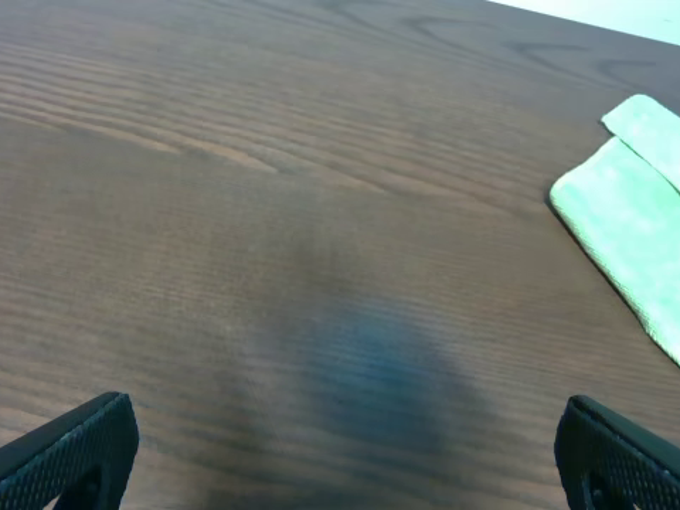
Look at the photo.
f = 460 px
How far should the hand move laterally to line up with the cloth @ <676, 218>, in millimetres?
248 millimetres to the right

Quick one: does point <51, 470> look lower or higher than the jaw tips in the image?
lower

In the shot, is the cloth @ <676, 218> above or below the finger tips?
above

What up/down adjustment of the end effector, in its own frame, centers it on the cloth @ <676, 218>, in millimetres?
52 millimetres down

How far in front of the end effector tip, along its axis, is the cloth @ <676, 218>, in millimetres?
245 millimetres

